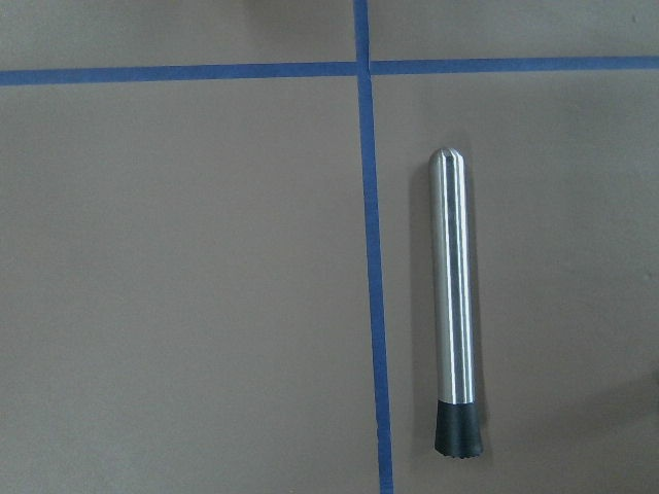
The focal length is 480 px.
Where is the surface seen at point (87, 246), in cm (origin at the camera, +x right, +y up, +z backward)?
(-16.4, 0.2, -32.3)

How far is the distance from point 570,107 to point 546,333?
0.550ft

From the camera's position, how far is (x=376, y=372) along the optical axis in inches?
13.42

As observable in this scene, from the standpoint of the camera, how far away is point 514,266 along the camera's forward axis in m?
0.349

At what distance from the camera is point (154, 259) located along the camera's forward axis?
0.327m

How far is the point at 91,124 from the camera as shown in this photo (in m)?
0.322

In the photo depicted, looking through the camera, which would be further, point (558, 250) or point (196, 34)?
point (558, 250)

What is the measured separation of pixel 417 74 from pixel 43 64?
10.03 inches

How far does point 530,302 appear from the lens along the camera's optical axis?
350mm

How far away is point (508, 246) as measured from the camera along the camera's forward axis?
34.8 centimetres

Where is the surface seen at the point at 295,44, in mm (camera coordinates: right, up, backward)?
(-24, 143, -333)

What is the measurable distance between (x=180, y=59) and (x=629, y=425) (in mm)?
421

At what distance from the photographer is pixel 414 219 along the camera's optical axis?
13.47 inches

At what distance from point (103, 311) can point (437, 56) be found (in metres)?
0.293

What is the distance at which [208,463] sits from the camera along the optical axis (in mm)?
332

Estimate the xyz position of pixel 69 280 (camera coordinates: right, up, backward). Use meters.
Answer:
(-0.175, -0.021, -0.322)

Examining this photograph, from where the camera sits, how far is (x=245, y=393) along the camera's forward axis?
0.333 meters

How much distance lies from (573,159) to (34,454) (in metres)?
0.431

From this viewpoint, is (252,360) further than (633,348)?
No

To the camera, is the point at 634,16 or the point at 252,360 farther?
the point at 634,16

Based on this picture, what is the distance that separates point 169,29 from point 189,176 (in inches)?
3.98
